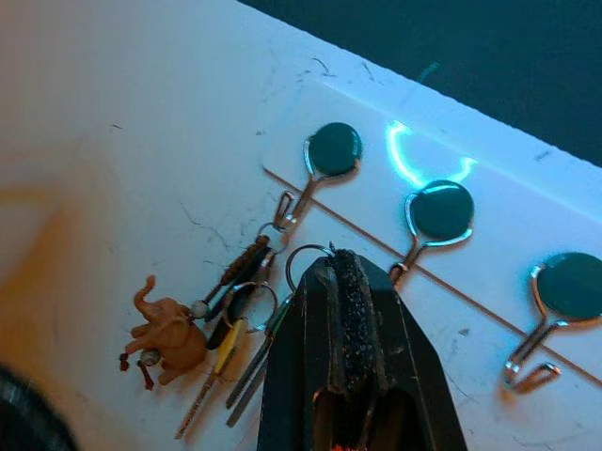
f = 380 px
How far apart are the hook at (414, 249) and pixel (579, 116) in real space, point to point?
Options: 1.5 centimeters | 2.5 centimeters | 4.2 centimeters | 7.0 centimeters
7.0 centimeters
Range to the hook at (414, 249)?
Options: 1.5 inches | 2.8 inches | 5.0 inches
5.0 inches
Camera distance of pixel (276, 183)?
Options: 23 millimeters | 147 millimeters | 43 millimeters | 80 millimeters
147 millimeters
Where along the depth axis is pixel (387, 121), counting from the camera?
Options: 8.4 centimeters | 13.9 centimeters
13.9 centimeters
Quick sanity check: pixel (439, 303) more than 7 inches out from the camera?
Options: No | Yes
No
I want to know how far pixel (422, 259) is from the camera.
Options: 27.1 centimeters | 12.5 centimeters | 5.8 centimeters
12.5 centimeters
